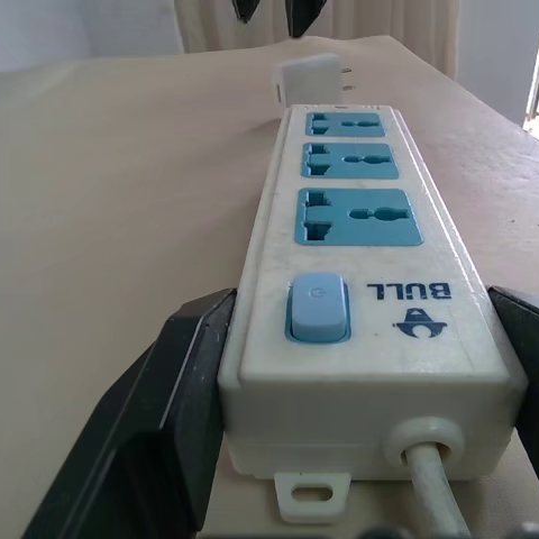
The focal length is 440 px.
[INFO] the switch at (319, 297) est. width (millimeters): 11
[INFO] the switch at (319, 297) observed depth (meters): 0.092
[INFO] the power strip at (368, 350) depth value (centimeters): 8.5
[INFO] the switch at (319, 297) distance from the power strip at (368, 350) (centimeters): 1.5
